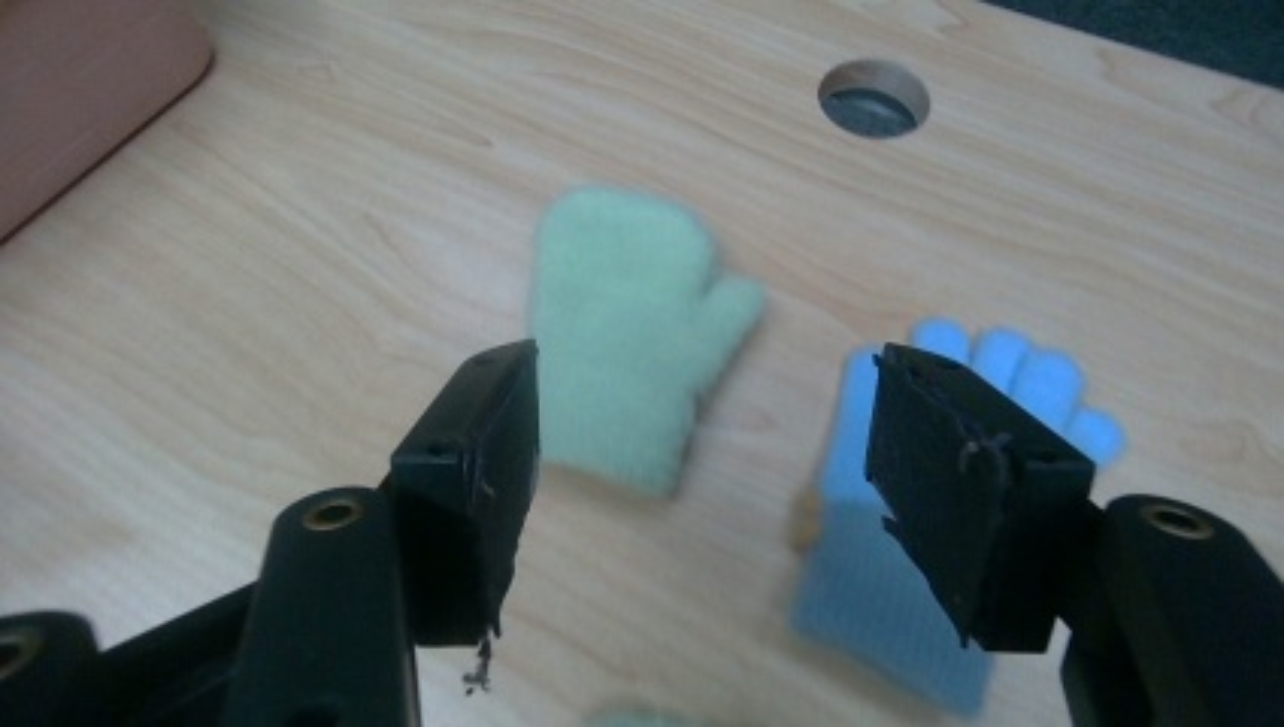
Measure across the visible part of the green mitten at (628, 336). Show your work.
True span ≈ 7.1 cm
Edges: (533, 305), (722, 368)
Apparent span = √((722 − 533)² + (368 − 305)²) = 199 px
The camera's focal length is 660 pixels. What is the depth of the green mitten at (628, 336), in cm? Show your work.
Distance = focal length × true span / apparent span = 660 × 7.1 / 199 = 23.5 cm
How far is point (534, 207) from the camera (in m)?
0.277
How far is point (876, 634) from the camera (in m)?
0.184
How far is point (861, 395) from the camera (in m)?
0.229
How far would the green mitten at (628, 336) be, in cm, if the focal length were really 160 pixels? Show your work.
Distance = focal length × true span / apparent span = 160 × 7.1 / 199 = 5.7 cm
